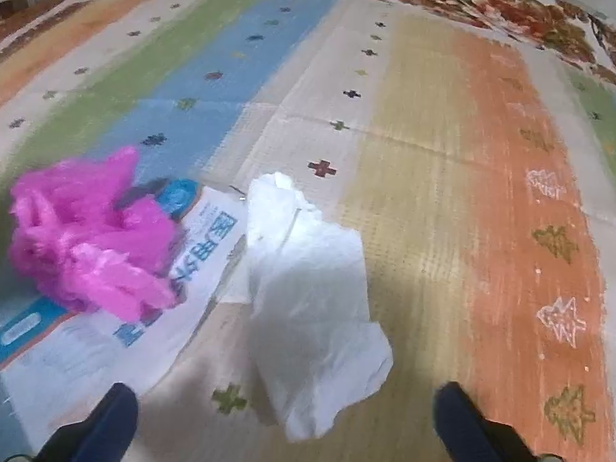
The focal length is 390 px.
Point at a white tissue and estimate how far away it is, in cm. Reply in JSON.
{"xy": [311, 294], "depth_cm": 17.7}
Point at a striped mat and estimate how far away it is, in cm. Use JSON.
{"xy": [479, 148], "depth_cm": 30.1}
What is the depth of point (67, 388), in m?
0.180
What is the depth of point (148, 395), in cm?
17.9
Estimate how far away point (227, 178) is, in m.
0.268
